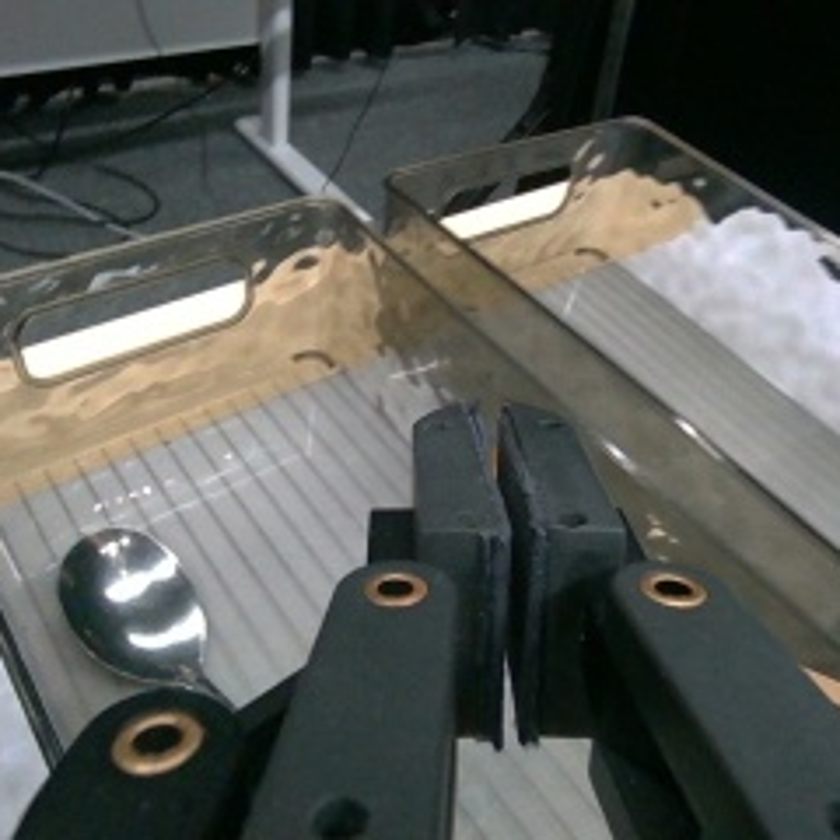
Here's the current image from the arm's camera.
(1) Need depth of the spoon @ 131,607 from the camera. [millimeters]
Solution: Depth: 228 millimeters.
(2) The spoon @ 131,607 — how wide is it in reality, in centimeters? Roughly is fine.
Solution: Probably around 4 centimeters.
